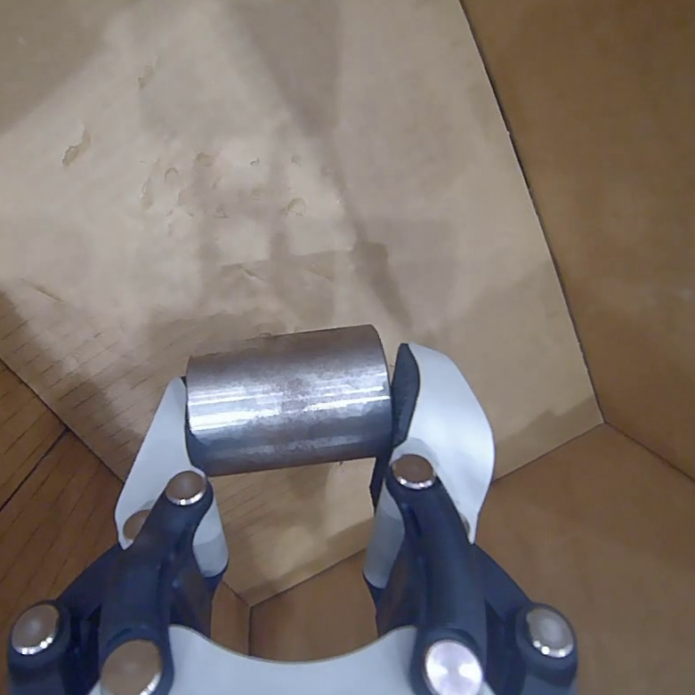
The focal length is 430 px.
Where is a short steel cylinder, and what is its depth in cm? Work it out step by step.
Position in the image: (279, 424)
Edges: (185, 413), (389, 388)
Size in the image = sqrt((389 - 185)**2 + (413 - 388)**2) = 206 px
Physical size ~ 4.9 cm
Distance = focal length * physical size / size in the image = 430 * 4.9 / 206 = 10.2 cm
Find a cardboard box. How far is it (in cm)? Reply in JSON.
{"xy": [690, 157], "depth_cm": 9.5}
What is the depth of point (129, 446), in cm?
19.5
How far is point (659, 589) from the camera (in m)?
0.148
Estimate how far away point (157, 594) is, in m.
0.068
